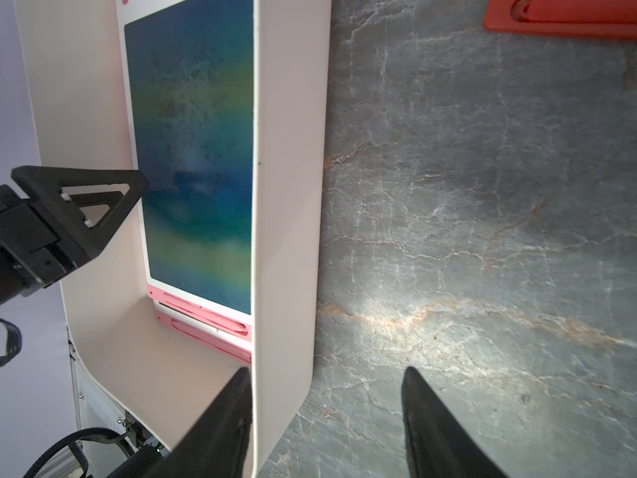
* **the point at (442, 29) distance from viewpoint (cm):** 14
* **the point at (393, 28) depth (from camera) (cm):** 15
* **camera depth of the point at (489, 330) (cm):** 15
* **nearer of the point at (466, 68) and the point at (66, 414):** point at (466, 68)
